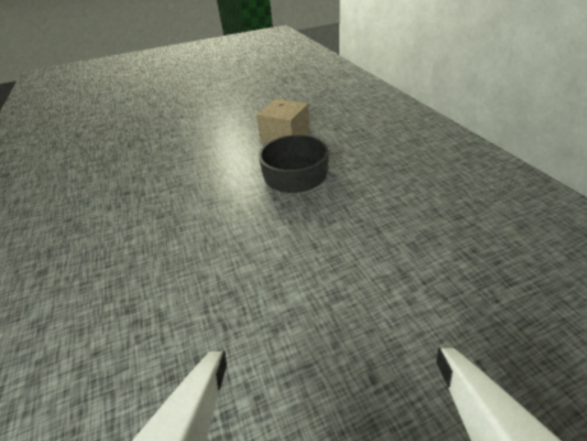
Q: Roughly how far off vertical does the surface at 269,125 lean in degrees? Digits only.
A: 0
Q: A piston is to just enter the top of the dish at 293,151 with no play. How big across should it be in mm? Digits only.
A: 91
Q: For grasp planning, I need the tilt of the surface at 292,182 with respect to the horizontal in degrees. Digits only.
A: 87
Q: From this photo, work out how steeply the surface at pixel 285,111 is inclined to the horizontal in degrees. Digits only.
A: 1
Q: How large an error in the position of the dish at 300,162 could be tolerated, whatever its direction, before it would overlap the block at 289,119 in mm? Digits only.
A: 24
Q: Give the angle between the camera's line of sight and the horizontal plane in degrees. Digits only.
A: 41
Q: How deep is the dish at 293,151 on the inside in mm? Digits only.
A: 34
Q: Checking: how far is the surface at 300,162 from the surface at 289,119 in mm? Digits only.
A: 71
